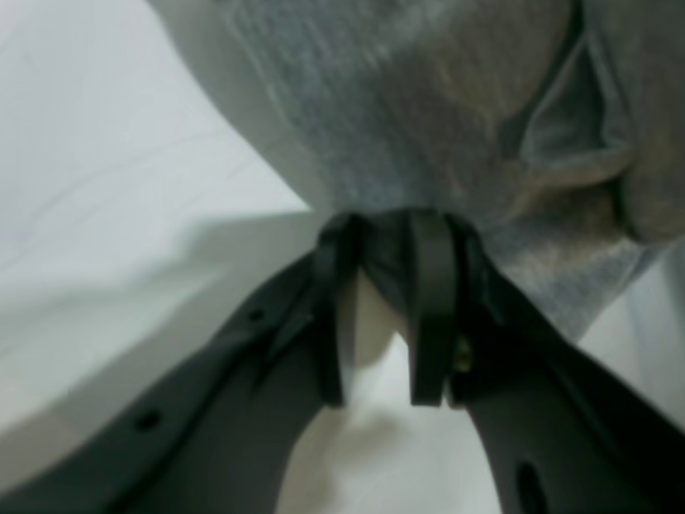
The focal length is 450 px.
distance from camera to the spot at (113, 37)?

~91 millimetres.

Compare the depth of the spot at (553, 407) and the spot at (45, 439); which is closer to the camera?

The spot at (553, 407).

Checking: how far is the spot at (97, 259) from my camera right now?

~94 millimetres.

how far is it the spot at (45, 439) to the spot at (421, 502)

~86 millimetres.

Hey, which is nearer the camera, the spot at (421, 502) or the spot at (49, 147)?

The spot at (49, 147).

